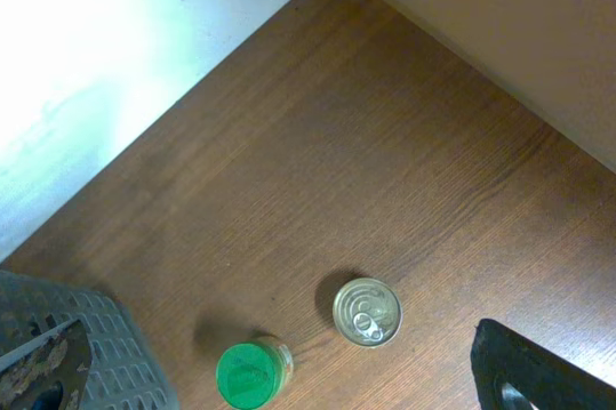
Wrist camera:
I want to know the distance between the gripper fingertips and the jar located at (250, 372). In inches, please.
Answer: 12.5 inches.
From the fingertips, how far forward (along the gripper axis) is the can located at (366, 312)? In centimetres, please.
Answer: 25.6 centimetres.
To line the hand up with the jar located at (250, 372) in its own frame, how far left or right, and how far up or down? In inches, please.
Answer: 1.4 inches to the left and 9.6 inches down.
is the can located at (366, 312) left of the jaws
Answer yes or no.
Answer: No.
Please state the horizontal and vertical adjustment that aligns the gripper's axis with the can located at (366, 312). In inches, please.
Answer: 3.6 inches to the right and 8.4 inches down.
